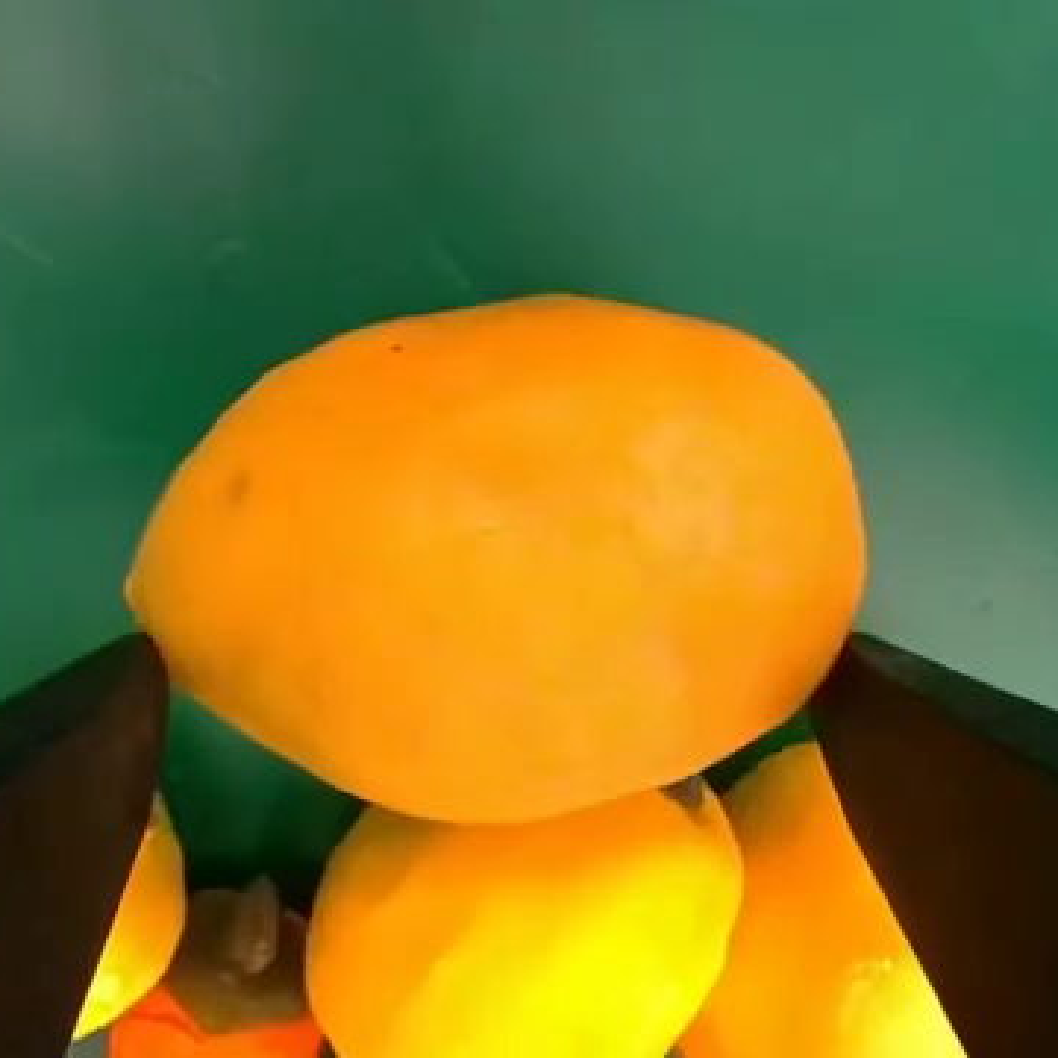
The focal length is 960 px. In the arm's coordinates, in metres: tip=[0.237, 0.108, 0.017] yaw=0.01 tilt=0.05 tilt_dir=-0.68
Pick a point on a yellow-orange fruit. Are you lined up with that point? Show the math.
Yellow-orange fruit: pixel (501, 559)
Going straight down, the gripper lands at: (514, 687)
Error right in the picture: about -0.004 m
Error up in the picture: about 0.023 m
Picture right, in the arm's axes = (cos(yaw), sin(yaw)) = (cos(0.01), sin(0.01)) = (1.000, 0.010)
Picture up, in the arm's axes = (-sin(yaw), cos(yaw)) = (-0.010, 1.000)
Move = error right * picture right + error up * picture up = -0.004 * (1.000, 0.010) + 0.023 * (-0.010, 1.000) = (-0.004, 0.023) m
New position = tip + move = (0.237, 0.108) + (-0.004, 0.023) = (0.233, 0.131) m
Distance to move = sqrt((-0.004)^2 + 0.023^2) = 0.023 m
Lined up (within 0.02 m)? 0.023 >= 0.02, so no
